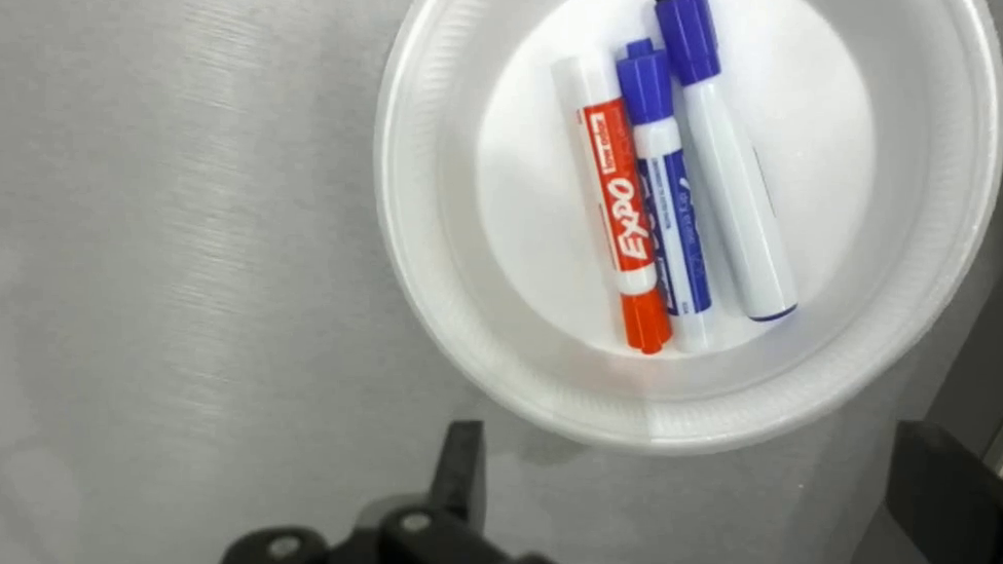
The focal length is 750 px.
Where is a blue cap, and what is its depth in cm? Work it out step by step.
Position in the image: (690, 37)
Endpoints: (664, 40), (713, 26)
Span in the image = sqrt((713 - 664)**2 + (40 - 26)**2) = 51 px
True span ~ 1.7 cm
Depth = focal length * true span / span in the image = 750 * 1.7 / 51 = 25.0 cm
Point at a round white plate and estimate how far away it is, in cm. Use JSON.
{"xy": [406, 182], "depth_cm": 28.6}
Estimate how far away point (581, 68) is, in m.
0.27
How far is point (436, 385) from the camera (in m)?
0.34
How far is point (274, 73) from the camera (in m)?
0.29
